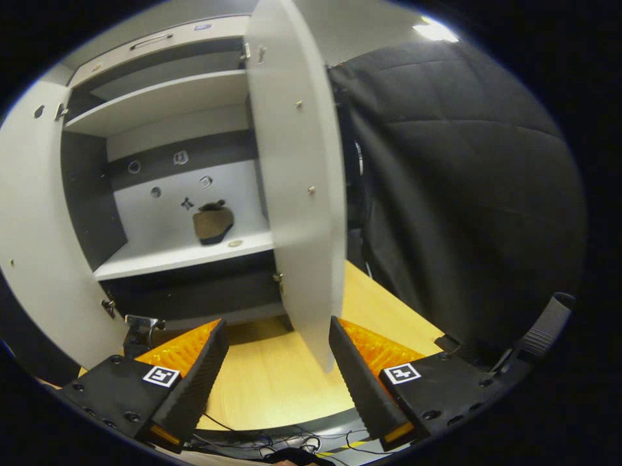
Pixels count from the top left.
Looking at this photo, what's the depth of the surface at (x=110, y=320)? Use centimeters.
It's 27.4 centimeters away.

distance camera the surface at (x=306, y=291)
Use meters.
About 0.282 meters from the camera.

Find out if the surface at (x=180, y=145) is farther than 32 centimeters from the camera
Yes.

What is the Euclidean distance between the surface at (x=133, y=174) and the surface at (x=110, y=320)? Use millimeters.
It comes to 508 millimeters.

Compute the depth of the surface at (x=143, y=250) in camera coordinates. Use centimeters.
42.3 centimeters from the camera.

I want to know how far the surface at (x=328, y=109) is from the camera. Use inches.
5.2 inches, roughly.

